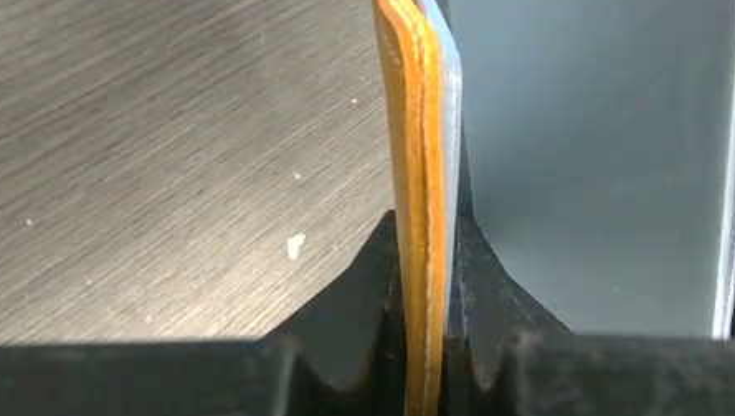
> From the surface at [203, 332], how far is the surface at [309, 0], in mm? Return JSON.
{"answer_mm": 136}
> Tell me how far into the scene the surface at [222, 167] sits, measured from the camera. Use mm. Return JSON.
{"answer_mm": 265}
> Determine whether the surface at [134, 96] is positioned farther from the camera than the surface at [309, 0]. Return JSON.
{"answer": false}
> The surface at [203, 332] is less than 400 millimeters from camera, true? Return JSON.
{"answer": true}
